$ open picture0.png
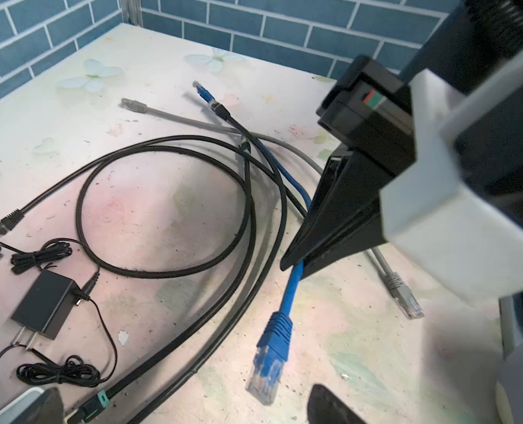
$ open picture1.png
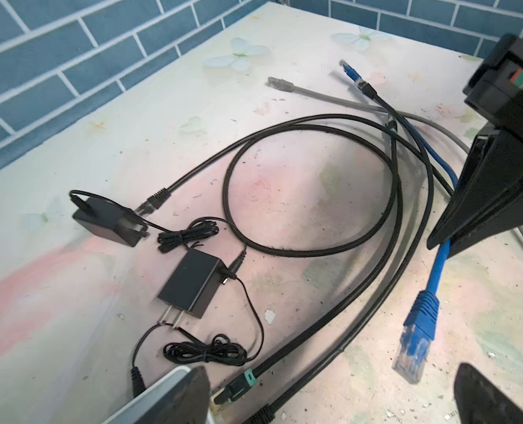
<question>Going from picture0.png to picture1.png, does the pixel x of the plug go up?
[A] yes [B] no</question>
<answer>[A] yes</answer>
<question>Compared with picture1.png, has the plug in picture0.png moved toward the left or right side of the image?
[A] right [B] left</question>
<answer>[B] left</answer>
